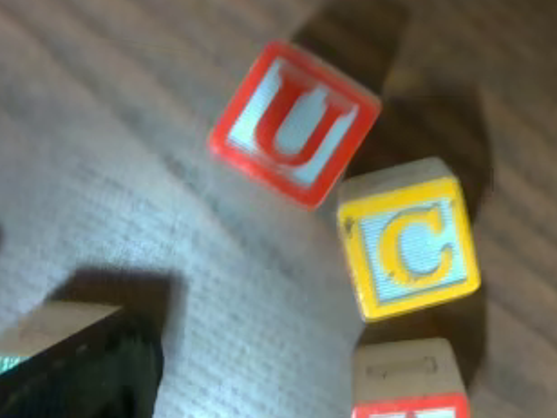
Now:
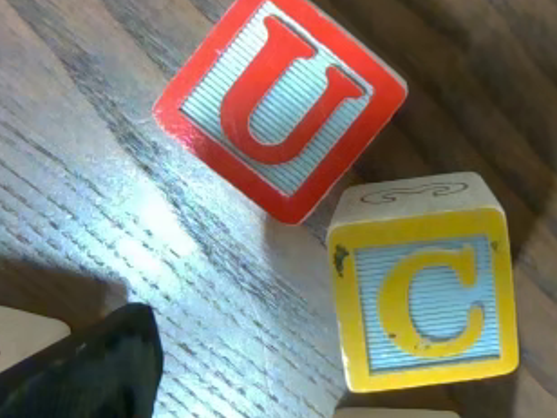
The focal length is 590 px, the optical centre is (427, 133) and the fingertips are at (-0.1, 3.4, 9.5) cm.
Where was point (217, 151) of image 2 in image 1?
[255, 162]
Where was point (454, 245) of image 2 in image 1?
[426, 206]
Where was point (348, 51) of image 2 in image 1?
[337, 84]
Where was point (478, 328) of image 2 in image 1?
[449, 262]
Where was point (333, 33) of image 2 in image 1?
[326, 73]
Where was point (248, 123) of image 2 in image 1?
[274, 141]
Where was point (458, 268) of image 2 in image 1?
[430, 222]
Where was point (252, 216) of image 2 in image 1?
[276, 211]
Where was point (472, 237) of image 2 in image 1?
[437, 199]
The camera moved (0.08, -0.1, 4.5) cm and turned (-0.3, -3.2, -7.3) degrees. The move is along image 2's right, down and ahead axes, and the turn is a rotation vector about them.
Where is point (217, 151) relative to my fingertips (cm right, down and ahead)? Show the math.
In image 1: (255, 162)
Lens distortion: small
Without the rotation = (255, 162) rotated by (0.3, 3.2, 7.3) degrees = (288, 139)
Shift in x = 288 − 217 = 71 px
Pixels from centre = 288 − 427 = -139 px
Depth = (focal length × move right − pixels from centre × move ahead) ÷ shift = (590 × 0.08 − (-139) × 4.5) ÷ 71 = (47.2 − (-625.5)) ÷ 71 = 672.7 ÷ 71 = 9.5 cm
Right of the camera = (x − centre x) × depth ÷ focal length = (217 − 427) × 9.5 ÷ 590 = -3.4 cm
Down from the camera = (y − centre y) × depth ÷ focal length = (151 − 133) × 9.5 ÷ 590 = 0.3 cm
Offset = (right, down, depth) − fingertips = (-3.4, 0.3, 9.5) − (-0.1, 3.4, 9.5) = (-3.3, -3.1, 0.0) cm
Between the fingers? no
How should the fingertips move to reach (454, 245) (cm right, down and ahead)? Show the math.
In image 1: (426, 206)
Lens distortion: small
Without the rotation = (426, 206) rotated by (0.3, 3.2, 7.3) degrees = (450, 204)
Shift in y = 204 − 245 = -41 px
Pixels from centre = 204 − 133 = 71 px
Depth = (focal length × move down − pixels from centre × move ahead) ÷ shift = (590 × (-0.1) − 71 × 4.5) ÷ (-41) = (-59 − 319.5) ÷ (-41) = -378.5 ÷ (-41) = 9.2 cm
Right of the camera = (x − centre x) × depth ÷ focal length = (454 − 427) × 9.2 ÷ 590 = 0.4 cm
Down from the camera = (y − centre y) × depth ÷ focal length = (245 − 133) × 9.2 ÷ 590 = 1.7 cm
Offset = (right, down, depth) − fingertips = (0.4, 1.7, 9.2) − (-0.1, 3.4, 9.5) = (0.5, -1.7, -0.3) cm
Between the fingers? maybe
